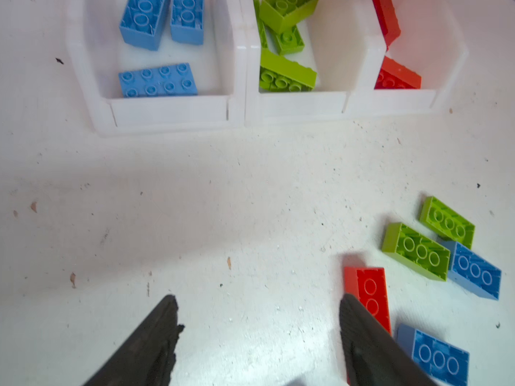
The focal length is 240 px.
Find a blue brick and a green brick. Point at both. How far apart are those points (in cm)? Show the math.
Blue brick: at (144, 18), depth ≈ 23.3 cm
Green brick: at (406, 245), depth ≈ 25.4 cm
Offset across the image ≈ 33.8 cm
Depth offset = 25.4 − 23.3 = 2.1 cm
Total distance = √(offset across the image² + depth offset²) = √(33.8² + 2.1²) = 33.9 cm
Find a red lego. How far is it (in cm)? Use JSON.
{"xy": [363, 281], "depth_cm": 22.6}
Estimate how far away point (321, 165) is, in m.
0.27
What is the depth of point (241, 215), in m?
0.23
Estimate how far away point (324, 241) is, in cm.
24.9
